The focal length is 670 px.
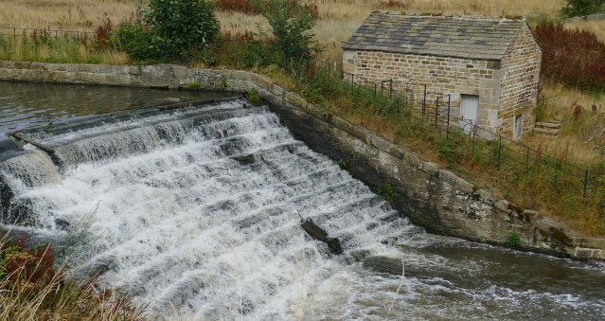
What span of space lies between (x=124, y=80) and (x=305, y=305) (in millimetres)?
10951

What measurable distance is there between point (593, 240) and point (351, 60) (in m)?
8.53

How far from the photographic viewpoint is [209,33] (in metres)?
20.8

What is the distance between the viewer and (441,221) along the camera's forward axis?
16266mm

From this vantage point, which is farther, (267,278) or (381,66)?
(381,66)

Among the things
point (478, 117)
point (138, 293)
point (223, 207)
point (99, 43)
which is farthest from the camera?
point (99, 43)

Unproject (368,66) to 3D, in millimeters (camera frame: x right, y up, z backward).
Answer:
(1924, 2722, -19469)

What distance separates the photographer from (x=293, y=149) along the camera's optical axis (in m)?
17.6

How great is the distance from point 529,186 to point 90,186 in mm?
9824

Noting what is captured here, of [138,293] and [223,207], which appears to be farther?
[223,207]

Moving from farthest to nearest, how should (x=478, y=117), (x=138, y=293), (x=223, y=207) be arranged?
(x=478, y=117), (x=223, y=207), (x=138, y=293)

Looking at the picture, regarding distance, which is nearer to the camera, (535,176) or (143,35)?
(535,176)

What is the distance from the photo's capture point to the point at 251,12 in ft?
103

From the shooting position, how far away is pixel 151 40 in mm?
20375

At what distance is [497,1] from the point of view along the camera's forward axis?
3697 cm

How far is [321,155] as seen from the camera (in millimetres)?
17812

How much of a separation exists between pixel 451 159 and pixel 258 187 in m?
4.79

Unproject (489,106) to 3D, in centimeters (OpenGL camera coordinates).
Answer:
(500, 145, -1797)

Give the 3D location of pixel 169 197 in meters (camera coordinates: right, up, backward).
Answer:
(-2.71, -0.75, -13.59)

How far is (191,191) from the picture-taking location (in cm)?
1416

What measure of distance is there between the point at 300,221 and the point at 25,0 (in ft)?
75.2

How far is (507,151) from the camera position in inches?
675

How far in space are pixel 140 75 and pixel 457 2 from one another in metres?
21.7
